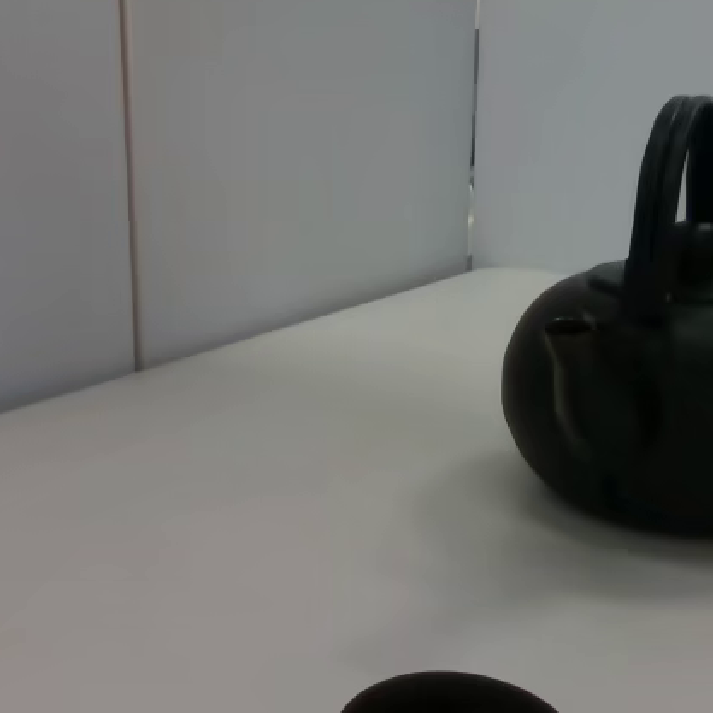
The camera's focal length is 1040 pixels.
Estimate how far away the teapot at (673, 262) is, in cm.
36.6
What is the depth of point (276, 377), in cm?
59.1
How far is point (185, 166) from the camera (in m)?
0.614
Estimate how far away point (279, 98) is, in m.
0.675
